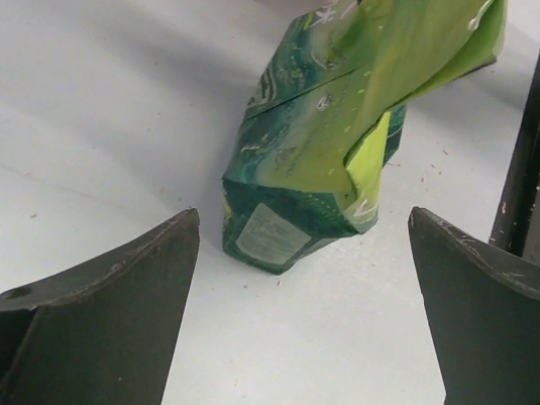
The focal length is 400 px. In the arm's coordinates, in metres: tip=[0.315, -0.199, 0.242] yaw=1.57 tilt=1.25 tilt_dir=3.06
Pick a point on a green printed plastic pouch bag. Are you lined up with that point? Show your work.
Green printed plastic pouch bag: at (320, 129)
Spot straight below the gripper: (244, 273)
Offset right in the image ~ 0.022 m
Offset up in the image ~ 0.060 m
Image right, in the arm's axes = (cos(yaw), sin(yaw)) = (cos(1.57), sin(1.57)) = (0.001, 1.000)
Image up, in the arm's axes = (-sin(yaw), cos(yaw)) = (-1.000, 0.001)
Move = offset right * image right + offset up * image up = 0.022 * (0.001, 1.000) + 0.060 * (-1.000, 0.001) = (-0.060, 0.022) m
New position = tip + move = (0.315, -0.199) + (-0.060, 0.022) = (0.255, -0.177) m
Length of the move = sqrt((-0.060)**2 + 0.022**2) = 0.064 m
Lined up (within 0.02 m)? 0.064 >= 0.02, so no
